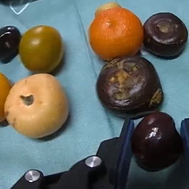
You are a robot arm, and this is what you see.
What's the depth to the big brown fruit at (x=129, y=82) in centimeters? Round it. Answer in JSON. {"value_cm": 13}
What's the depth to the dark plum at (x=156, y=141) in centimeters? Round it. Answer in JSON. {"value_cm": 10}
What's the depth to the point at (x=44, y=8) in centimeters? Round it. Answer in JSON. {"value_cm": 22}
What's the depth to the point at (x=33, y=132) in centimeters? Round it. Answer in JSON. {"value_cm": 13}
